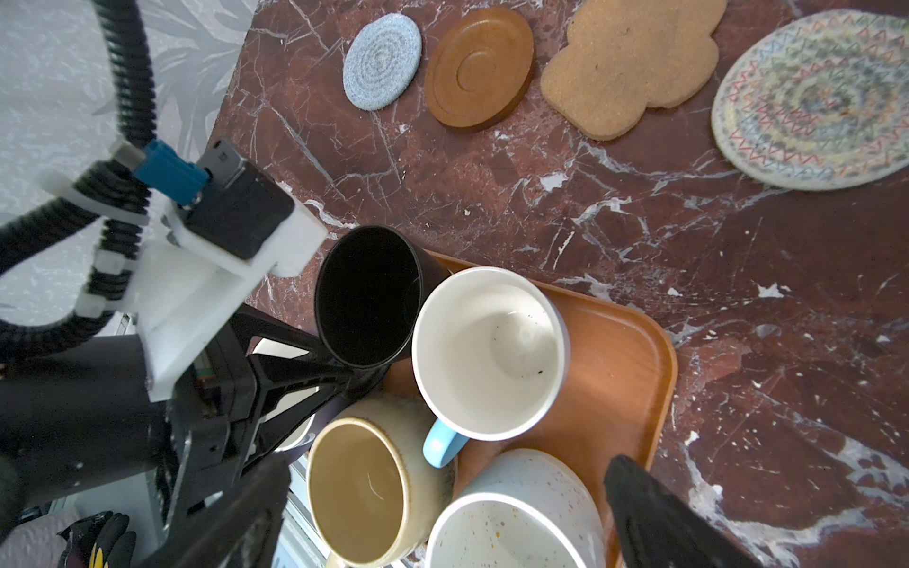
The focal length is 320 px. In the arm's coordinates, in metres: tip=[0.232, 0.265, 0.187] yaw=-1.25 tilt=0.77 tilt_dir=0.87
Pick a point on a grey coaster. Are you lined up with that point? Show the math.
Grey coaster: at (386, 48)
Going straight down, the gripper lands at: (510, 415)
Error right in the picture ≈ -0.148 m
Error up in the picture ≈ 0.343 m
Picture right, in the arm's axes = (cos(yaw), sin(yaw)) = (cos(-1.25), sin(-1.25)) = (0.315, -0.949)
Picture up, in the arm's axes = (-sin(yaw), cos(yaw)) = (0.949, 0.315)
Move = error right * picture right + error up * picture up = -0.148 * (0.315, -0.949) + 0.343 * (0.949, 0.315) = (0.279, 0.248) m
Goal = tip + move = (0.232, 0.265) + (0.279, 0.248) = (0.511, 0.513) m
Length of the move = sqrt(0.279^2 + 0.248^2) = 0.373 m
Lined up (within 0.02 m)? 0.373 >= 0.02, so no
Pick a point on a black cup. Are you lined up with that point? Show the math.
Black cup: at (355, 285)
Going straight down, the gripper lands at: (510, 415)
Error right in the picture ≈ -0.125 m
Error up in the picture ≈ 0.077 m
Picture right, in the arm's axes = (cos(yaw), sin(yaw)) = (cos(-1.25), sin(-1.25)) = (0.315, -0.949)
Picture up, in the arm's axes = (-sin(yaw), cos(yaw)) = (0.949, 0.315)
Move = error right * picture right + error up * picture up = -0.125 * (0.315, -0.949) + 0.077 * (0.949, 0.315) = (0.034, 0.143) m
Goal = tip + move = (0.232, 0.265) + (0.034, 0.143) = (0.266, 0.408) m
Length of the move = sqrt(0.034^2 + 0.143^2) = 0.147 m
Lined up (within 0.02 m)? 0.147 >= 0.02, so no
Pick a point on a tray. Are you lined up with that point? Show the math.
Tray: at (604, 419)
Going straight down, the gripper lands at: (510, 415)
Error right in the picture ≈ 0.041 m
Error up in the picture ≈ -0.016 m
Picture right, in the arm's axes = (cos(yaw), sin(yaw)) = (cos(-1.25), sin(-1.25)) = (0.315, -0.949)
Picture up, in the arm's axes = (-sin(yaw), cos(yaw)) = (0.949, 0.315)
Move = error right * picture right + error up * picture up = 0.041 * (0.315, -0.949) + (-0.016) * (0.949, 0.315) = (-0.002, -0.044) m
Goal = tip + move = (0.232, 0.265) + (-0.002, -0.044) = (0.230, 0.221) m
Length of the move = sqrt((-0.002)^2 + (-0.044)^2) = 0.044 m
Lined up (within 0.02 m)? 0.044 >= 0.02, so no
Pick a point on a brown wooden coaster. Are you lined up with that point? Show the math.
Brown wooden coaster: at (481, 62)
Going straight down, the gripper lands at: (510, 415)
Error right in the picture ≈ -0.039 m
Error up in the picture ≈ 0.283 m
Picture right, in the arm's axes = (cos(yaw), sin(yaw)) = (cos(-1.25), sin(-1.25)) = (0.315, -0.949)
Picture up, in the arm's axes = (-sin(yaw), cos(yaw)) = (0.949, 0.315)
Move = error right * picture right + error up * picture up = -0.039 * (0.315, -0.949) + 0.283 * (0.949, 0.315) = (0.256, 0.126) m
Goal = tip + move = (0.232, 0.265) + (0.256, 0.126) = (0.488, 0.391) m
Length of the move = sqrt(0.256^2 + 0.126^2) = 0.285 m
Lined up (within 0.02 m)? 0.285 >= 0.02, so no
